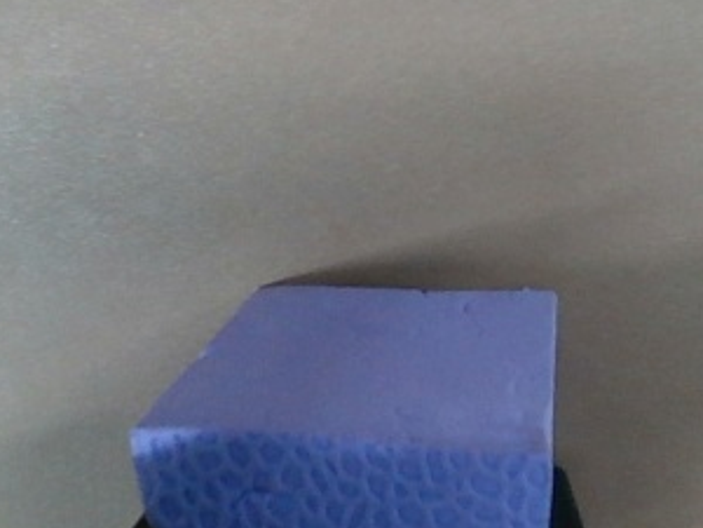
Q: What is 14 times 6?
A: 14 times 6 is 84.
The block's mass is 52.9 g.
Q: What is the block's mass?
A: The block's mass is 52.9 g.
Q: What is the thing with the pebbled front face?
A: A block
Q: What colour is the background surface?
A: Greyish brown
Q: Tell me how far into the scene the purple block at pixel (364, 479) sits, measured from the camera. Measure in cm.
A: 11.9 centimeters
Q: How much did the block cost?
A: I can't tell the block's price from the photo.
